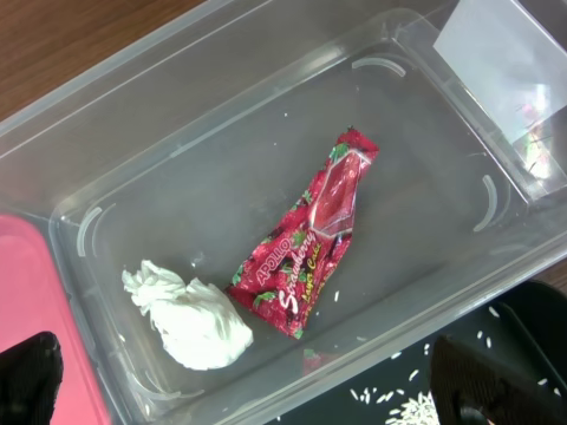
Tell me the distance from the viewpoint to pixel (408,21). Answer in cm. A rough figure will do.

29 cm

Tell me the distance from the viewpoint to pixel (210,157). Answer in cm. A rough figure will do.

28 cm

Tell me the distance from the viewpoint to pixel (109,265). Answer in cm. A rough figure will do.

26 cm

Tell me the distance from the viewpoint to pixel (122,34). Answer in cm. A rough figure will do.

32 cm

